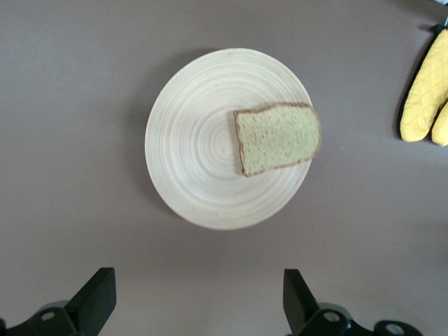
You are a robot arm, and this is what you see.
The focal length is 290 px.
The horizontal direction the bread located at (277, 137) must move in the image to reach the plate located at (194, 152) is left.
Gripper direction (vertical, image) to get closer to the plate located at (194, 152): up.
The vertical direction in the image that takes the gripper away from the bread located at (277, 137) is down.
